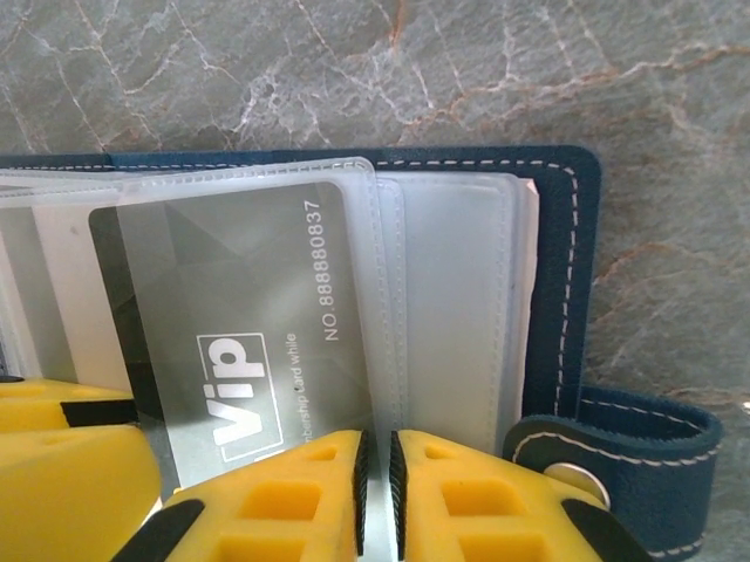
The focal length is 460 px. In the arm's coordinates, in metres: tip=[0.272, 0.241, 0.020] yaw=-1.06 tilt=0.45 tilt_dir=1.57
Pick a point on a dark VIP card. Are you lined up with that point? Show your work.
Dark VIP card: at (230, 286)
Going straight down, the gripper lands at: (381, 449)
Offset right in the picture ~ -0.028 m
Offset up in the picture ~ 0.034 m
Picture right, in the arm's axes = (cos(yaw), sin(yaw)) = (cos(-1.06), sin(-1.06)) = (0.489, -0.872)
Picture up, in the arm's axes = (-sin(yaw), cos(yaw)) = (0.872, 0.489)
Move = offset right * picture right + offset up * picture up = -0.028 * (0.489, -0.872) + 0.034 * (0.872, 0.489) = (0.016, 0.041) m
New position = tip + move = (0.272, 0.241) + (0.016, 0.041) = (0.288, 0.282) m
Length of the move = sqrt(0.016**2 + 0.041**2) = 0.044 m
Lined up (within 0.02 m)? 0.044 >= 0.02, so no
